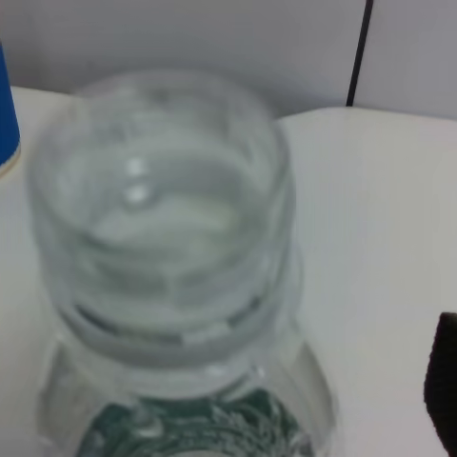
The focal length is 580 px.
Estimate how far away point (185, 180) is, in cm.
33.9
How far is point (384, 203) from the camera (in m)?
0.318
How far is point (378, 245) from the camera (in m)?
0.295
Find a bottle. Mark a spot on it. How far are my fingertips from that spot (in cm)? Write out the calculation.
Where the fingertips would meet: pixel (188, 372), depth ≈ 12.0 cm
Bottle: pixel (162, 192), depth ≈ 33.3 cm
Ahead = object depth - fingertip depth = 33.3 - 12.0 = 21.3 cm
Right of the fingertips ≈ -1.1 cm
Down from the fingertips ≈ -5.0 cm
Straight-line distance = √(ahead² + right² + down²) = √(21.3² + (-1.1)² + (-5.0)²) = 21.9 cm
